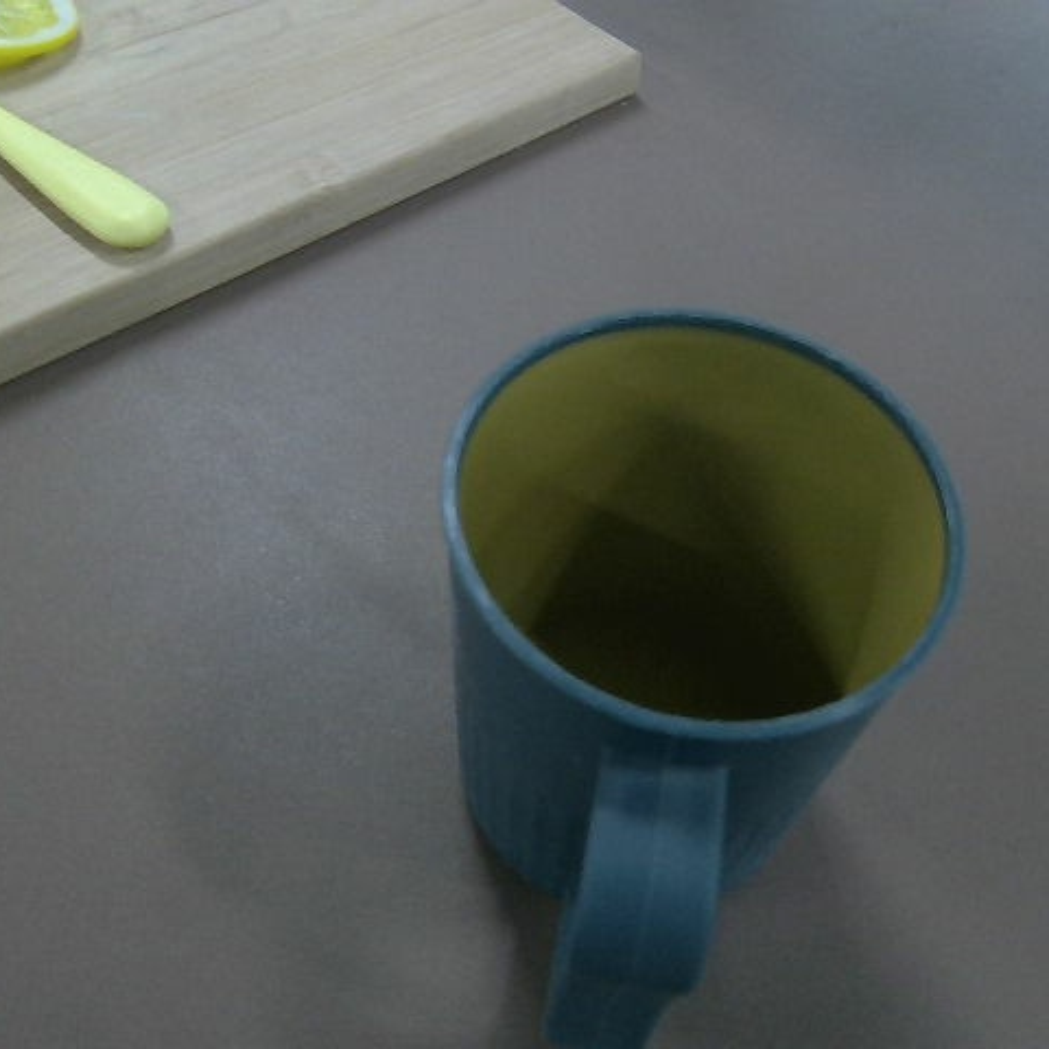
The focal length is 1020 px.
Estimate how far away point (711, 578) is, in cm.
22.8
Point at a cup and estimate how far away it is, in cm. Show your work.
Pixel: (704, 523)
Opposite edges: (484, 836), (823, 350)
Apparent size = √((823 - 484)² + (836 - 350)²) = 593 px
Physical size ≈ 11.8 cm
Distance from the camera = focal length · physical size / apparent size = 1020 · 11.8 / 593 = 20.3 cm
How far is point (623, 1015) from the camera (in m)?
0.156
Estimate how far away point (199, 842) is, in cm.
21.1
